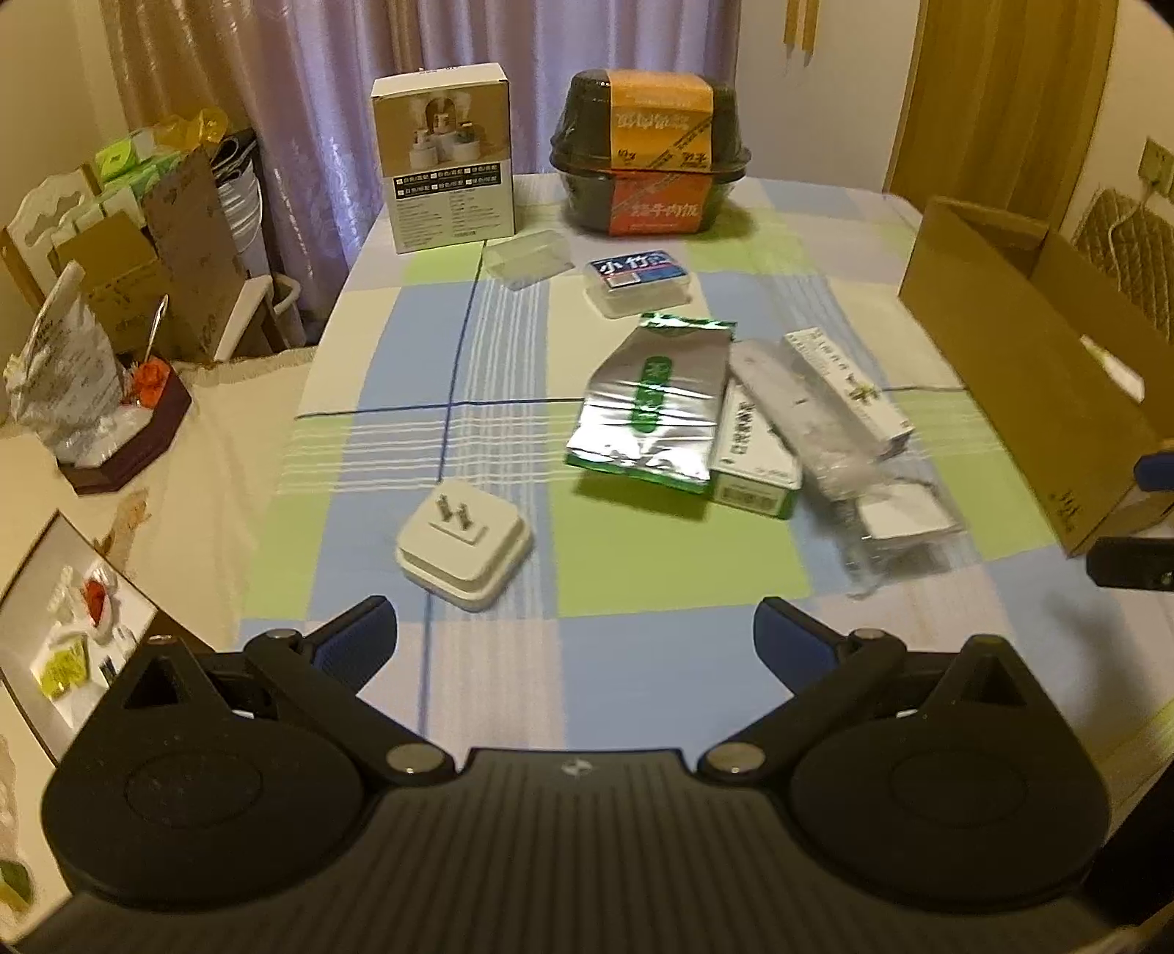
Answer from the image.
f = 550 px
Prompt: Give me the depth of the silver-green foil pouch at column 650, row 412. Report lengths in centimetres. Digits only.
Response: 32.8

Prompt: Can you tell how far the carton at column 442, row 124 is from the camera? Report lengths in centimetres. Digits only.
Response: 43.7

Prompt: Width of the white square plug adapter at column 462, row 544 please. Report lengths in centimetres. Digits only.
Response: 6.5

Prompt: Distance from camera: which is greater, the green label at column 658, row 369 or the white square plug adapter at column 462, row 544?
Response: green label

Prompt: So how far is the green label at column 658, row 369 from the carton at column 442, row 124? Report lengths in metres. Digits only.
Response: 0.333

